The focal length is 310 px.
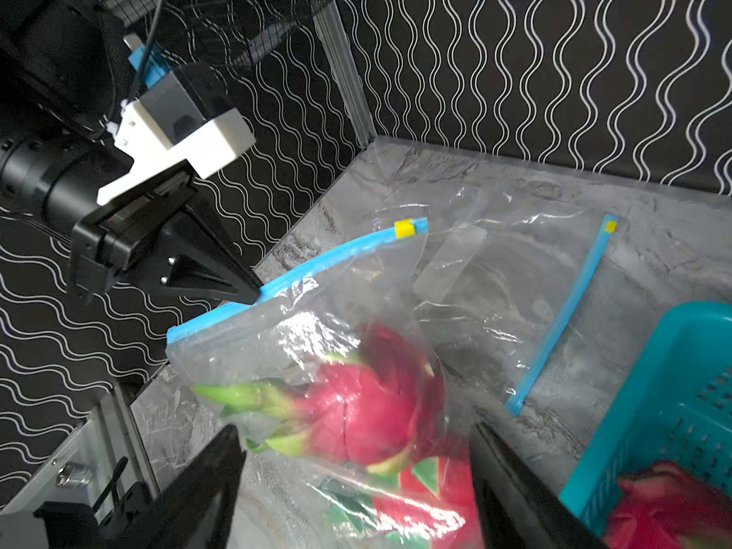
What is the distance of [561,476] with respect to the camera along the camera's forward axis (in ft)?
0.994

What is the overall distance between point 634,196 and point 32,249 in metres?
0.840

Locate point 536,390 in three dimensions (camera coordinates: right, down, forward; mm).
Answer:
(188, 119, 347)

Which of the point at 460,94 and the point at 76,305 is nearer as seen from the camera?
the point at 76,305

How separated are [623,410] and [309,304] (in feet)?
0.806

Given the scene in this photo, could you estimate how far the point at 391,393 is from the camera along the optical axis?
0.230 meters

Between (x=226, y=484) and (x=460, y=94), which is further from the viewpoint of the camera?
(x=460, y=94)

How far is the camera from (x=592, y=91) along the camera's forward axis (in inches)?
17.01

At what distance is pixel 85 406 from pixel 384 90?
80.4 centimetres

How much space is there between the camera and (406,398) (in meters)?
0.235

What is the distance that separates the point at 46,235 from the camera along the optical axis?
0.418 m

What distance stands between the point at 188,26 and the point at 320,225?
356mm

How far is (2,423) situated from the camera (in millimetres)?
449

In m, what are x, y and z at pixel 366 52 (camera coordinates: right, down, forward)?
(0.000, -0.426, 0.626)

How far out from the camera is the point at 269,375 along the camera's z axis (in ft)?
0.784

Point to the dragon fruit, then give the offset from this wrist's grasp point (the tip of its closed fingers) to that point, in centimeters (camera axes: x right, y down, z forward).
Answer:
[358,413], offset (-0.4, 4.6, 13.1)

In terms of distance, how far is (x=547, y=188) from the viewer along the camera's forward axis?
0.490m

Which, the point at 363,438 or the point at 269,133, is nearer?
the point at 363,438
